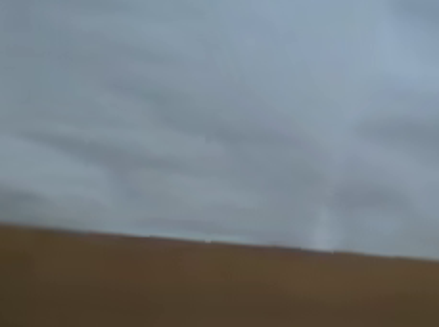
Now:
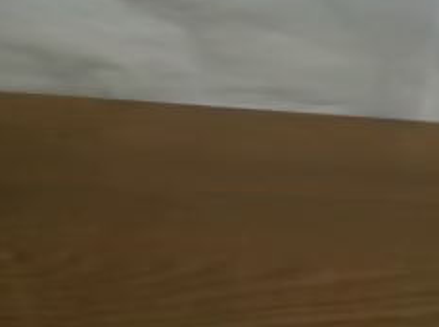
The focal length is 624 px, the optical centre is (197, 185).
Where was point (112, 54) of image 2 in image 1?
[42, 190]
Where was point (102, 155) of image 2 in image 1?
[28, 291]
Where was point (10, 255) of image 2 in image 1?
out of view
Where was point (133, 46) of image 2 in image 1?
[61, 184]
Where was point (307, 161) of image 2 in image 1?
[209, 296]
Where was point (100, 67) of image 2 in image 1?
[31, 200]
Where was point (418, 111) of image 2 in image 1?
[310, 242]
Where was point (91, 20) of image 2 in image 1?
[23, 161]
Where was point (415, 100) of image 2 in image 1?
[307, 233]
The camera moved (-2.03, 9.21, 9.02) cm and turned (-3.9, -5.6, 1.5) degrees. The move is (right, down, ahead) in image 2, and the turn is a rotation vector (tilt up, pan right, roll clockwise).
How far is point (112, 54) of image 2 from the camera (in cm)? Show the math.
In image 1: (42, 190)
Lens distortion: small
Corrected for the turn = (42, 190) rotated by (3.9, 5.6, -1.5) degrees = (105, 151)
Shift in y = 151 − 54 = 97 px
Pixels from centre = 151 − 185 = -34 px
Depth = (focal length × move down − pixels from centre × move ahead) ÷ shift = (624 × 9.21 − (-34) × 9.02) ÷ 97 = (5747.04 − (-306.68)) ÷ 97 = 6053.72 ÷ 97 = 62.4 cm
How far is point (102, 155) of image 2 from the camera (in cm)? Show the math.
In image 1: (28, 291)
Lens distortion: small
Corrected for the turn = (28, 291) rotated by (3.9, 5.6, -1.5) degrees = (95, 249)
Shift in y = 249 − 155 = 94 px
Pixels from centre = 249 − 185 = 64 px
Depth = (focal length × move down − pixels from centre × move ahead) ÷ shift = (624 × 9.21 − 64 × 9.02) ÷ 94 = (5747.04 − 577.28) ÷ 94 = 5169.76 ÷ 94 = 55.0 cm
